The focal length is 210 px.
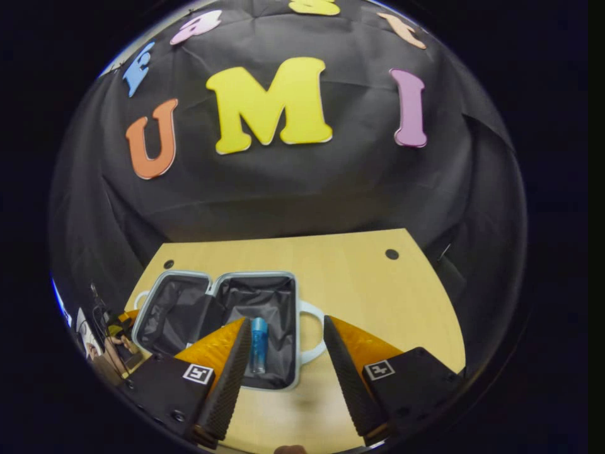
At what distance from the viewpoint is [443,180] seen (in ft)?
2.035

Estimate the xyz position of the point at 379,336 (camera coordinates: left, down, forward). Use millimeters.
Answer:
(-193, 301, 392)

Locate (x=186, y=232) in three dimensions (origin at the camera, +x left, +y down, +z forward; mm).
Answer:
(517, 29, 782)

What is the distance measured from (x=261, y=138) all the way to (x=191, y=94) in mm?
341

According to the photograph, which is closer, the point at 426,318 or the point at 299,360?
the point at 299,360

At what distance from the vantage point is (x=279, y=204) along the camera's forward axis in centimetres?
67.1

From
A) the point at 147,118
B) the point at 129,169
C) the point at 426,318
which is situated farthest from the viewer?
the point at 129,169

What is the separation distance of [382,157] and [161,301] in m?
0.855

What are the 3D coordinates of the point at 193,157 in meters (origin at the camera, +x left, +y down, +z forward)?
(0.383, -0.284, 0.586)

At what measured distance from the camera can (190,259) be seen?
25.84 inches

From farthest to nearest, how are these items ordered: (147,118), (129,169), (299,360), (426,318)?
(129,169) > (147,118) > (426,318) > (299,360)

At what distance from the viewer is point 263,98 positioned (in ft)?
1.507

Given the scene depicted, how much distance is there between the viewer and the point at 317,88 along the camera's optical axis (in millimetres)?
438

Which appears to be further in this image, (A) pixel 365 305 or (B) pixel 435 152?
(B) pixel 435 152

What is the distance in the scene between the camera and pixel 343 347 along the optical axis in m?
0.100

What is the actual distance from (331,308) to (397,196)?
0.485m

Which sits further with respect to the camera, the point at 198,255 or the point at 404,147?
the point at 198,255

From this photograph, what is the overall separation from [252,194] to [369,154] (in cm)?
41.4

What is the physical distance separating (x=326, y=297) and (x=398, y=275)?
0.245 metres

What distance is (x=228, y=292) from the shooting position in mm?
498

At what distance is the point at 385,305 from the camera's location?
0.470 metres

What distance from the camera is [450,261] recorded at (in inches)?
34.79

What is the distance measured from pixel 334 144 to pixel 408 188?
323mm
